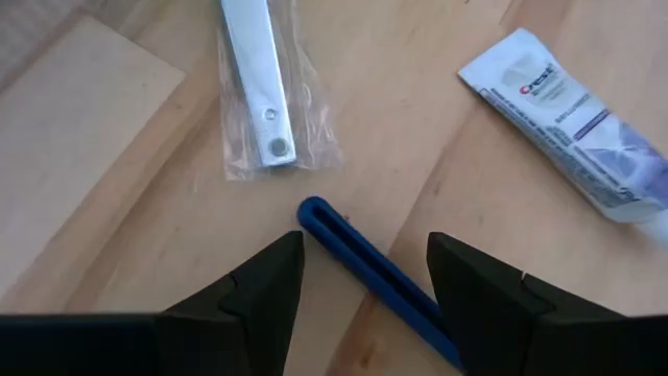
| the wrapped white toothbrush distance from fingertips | 6.6 cm. |
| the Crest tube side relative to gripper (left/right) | Right. |
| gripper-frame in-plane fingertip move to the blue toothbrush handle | Left 0.4 cm; down 0.2 cm. |
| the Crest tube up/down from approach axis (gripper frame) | Up 4.1 cm. |
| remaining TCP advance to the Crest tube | 2.8 cm. |
